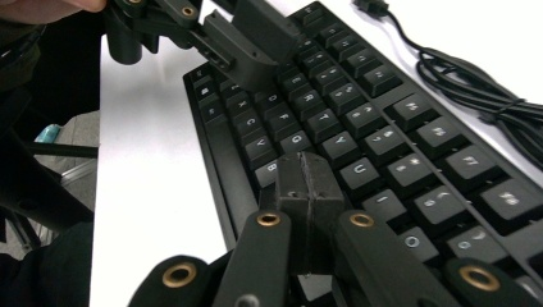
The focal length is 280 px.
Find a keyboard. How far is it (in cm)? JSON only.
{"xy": [346, 110], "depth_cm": 15.6}
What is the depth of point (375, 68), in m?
0.161
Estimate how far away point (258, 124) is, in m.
0.170
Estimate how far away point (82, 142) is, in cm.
139.8
